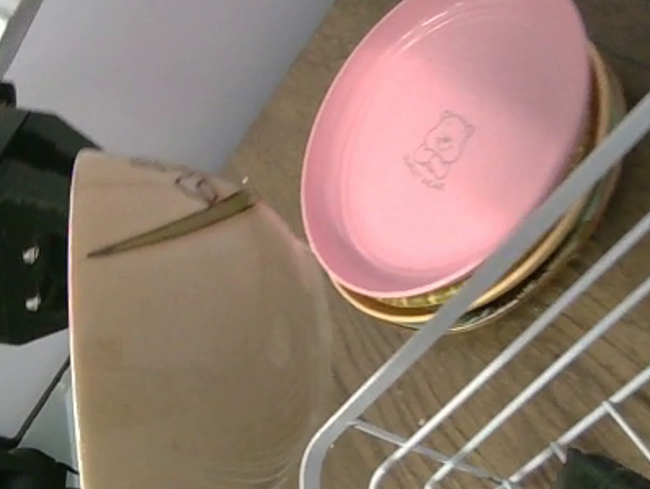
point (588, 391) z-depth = 0.32 metres.
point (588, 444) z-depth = 0.31 metres.
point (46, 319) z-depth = 0.21 metres.
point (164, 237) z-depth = 0.14 metres.
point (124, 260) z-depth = 0.14 metres.
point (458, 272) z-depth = 0.32 metres.
